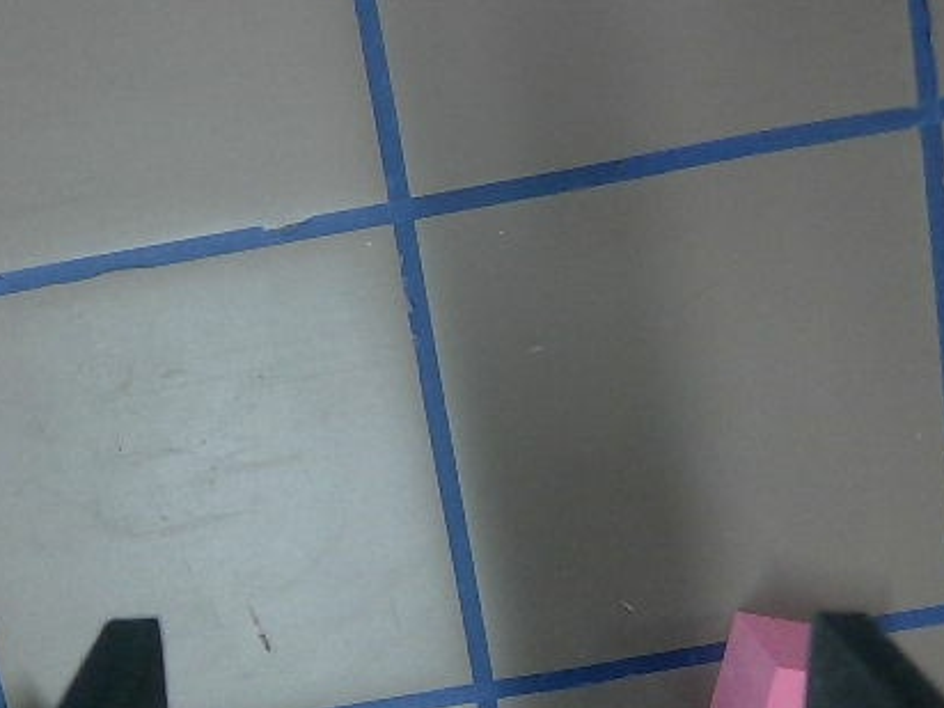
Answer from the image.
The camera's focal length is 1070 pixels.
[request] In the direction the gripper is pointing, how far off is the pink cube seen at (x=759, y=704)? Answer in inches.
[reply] 11.0
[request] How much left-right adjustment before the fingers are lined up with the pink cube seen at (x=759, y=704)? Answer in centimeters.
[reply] right: 13.4
